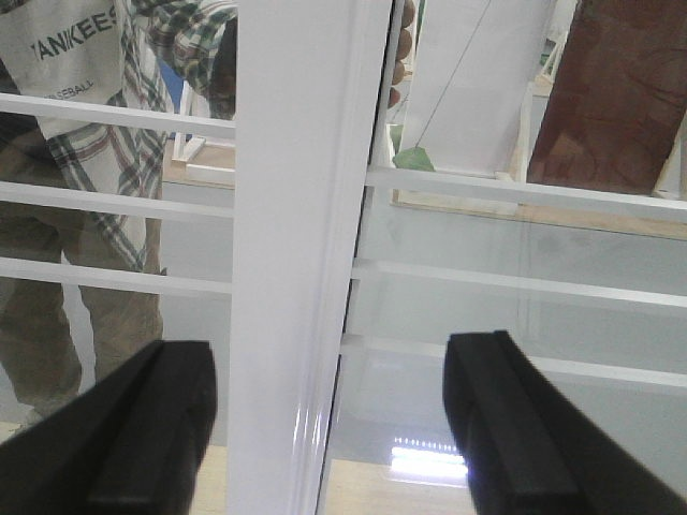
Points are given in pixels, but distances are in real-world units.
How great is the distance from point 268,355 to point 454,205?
17.0 cm

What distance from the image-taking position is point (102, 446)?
0.274 feet

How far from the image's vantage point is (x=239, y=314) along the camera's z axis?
0.368m

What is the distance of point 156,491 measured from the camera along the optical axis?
7.6 centimetres

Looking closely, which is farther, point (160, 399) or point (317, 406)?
point (317, 406)

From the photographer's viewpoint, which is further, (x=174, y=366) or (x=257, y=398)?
(x=257, y=398)

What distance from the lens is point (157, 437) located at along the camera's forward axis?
87 mm

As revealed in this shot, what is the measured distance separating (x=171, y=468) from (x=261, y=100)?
240mm

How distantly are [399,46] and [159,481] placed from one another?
11.31 inches

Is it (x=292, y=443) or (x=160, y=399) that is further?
(x=292, y=443)

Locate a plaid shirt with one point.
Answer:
(102, 161)

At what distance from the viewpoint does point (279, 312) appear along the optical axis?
1.190ft

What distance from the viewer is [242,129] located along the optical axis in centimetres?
30.7

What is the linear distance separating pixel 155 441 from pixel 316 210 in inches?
9.61

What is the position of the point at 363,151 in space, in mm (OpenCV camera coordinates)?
(19, -48, 306)

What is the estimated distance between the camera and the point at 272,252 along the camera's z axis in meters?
0.341

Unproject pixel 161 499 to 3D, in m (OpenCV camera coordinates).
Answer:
(-0.025, 0.039, 0.078)

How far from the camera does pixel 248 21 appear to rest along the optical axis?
27.7 cm
